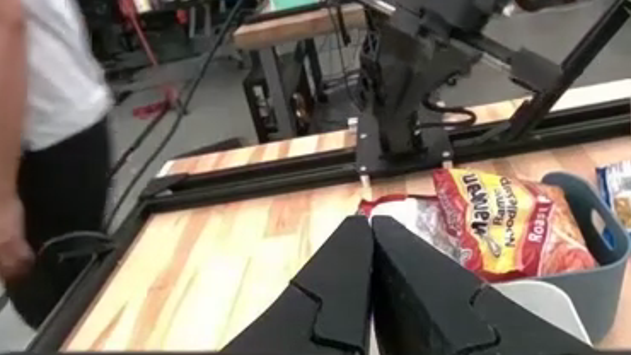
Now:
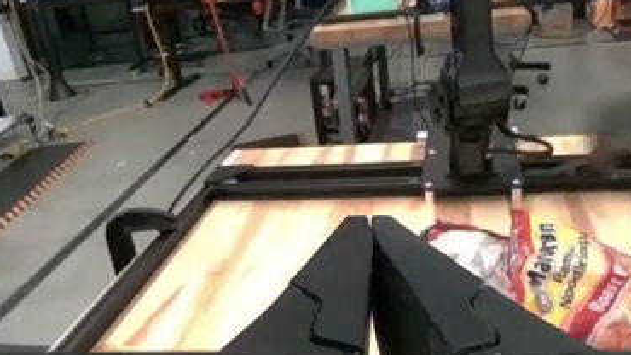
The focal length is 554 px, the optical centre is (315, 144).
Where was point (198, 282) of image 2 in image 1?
[142, 299]
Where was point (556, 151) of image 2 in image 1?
[480, 119]
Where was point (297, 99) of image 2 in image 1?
[233, 103]
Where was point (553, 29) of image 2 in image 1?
hidden
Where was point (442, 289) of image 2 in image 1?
on the gripper
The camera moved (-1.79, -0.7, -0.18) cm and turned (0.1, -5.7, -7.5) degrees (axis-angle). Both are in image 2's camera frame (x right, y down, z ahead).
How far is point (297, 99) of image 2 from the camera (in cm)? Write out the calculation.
Match in image 1: (233, 103)
Lens distortion: small
Corrected for the turn = (233, 103) rotated by (-0.1, 5.7, 7.5) degrees = (294, 98)
Disparity in x = 294 - 297 = -3 px, too small to triangulate
Estimated depth: about 387.2 cm
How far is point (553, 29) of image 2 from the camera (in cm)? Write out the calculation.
Match in image 1: hidden, so can't triangulate
Estimated depth: about 458.4 cm
